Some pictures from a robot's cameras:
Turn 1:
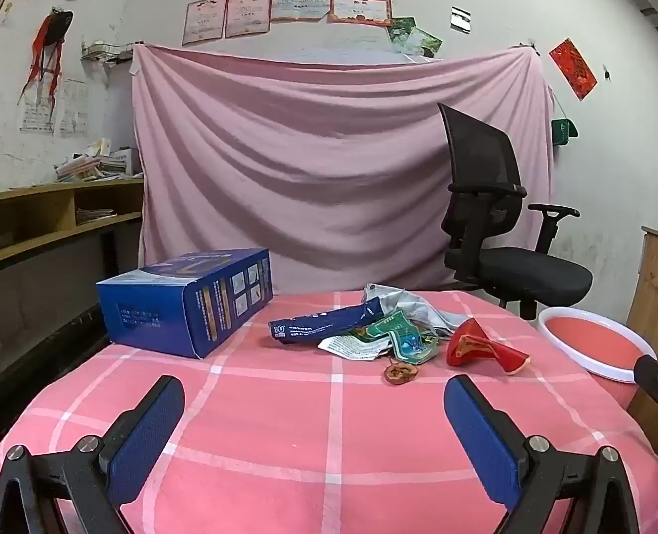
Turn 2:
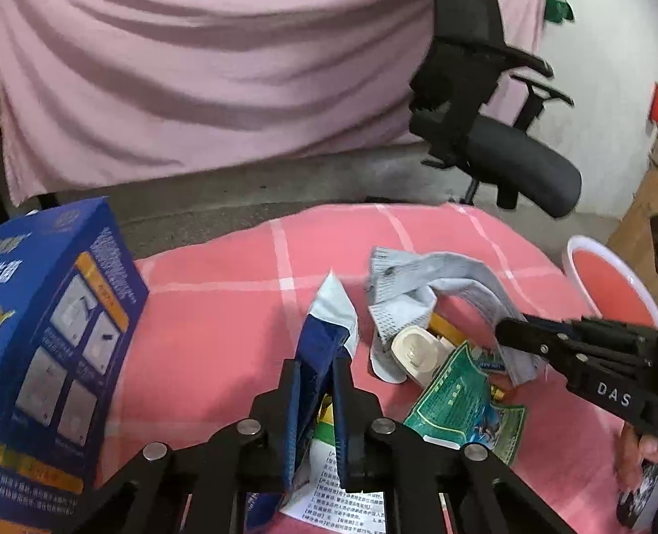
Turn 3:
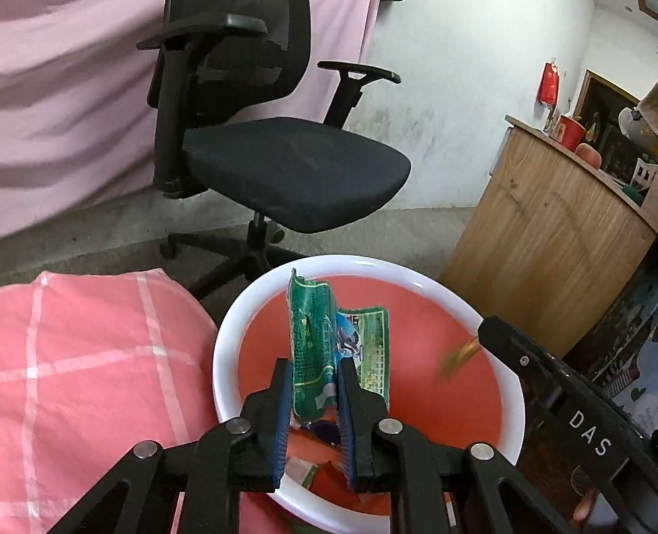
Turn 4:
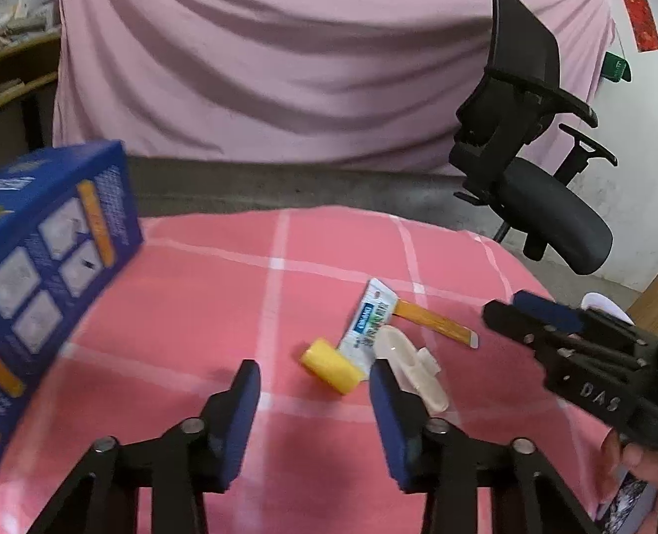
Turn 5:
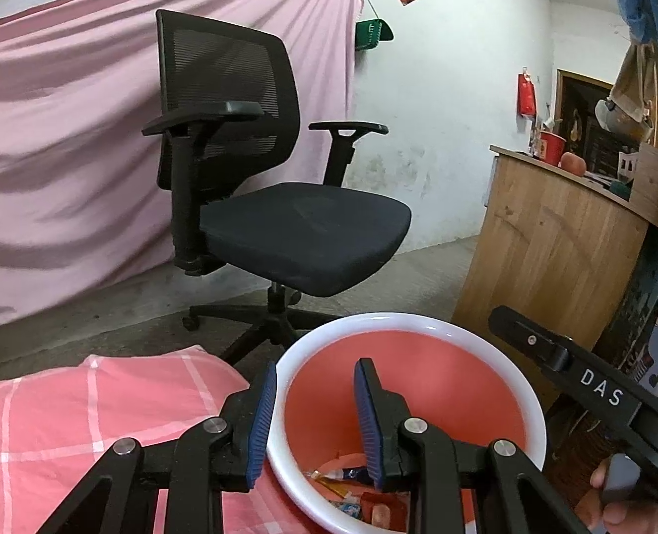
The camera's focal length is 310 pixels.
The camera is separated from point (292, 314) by 82.3 centimeters.
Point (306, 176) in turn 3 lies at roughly 42.1 centimeters from the camera.
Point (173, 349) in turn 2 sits 14.5 centimeters from the camera.
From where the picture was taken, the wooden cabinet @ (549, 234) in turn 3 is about 51.6 centimeters away.
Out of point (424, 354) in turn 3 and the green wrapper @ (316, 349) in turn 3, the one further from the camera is point (424, 354) in turn 3.
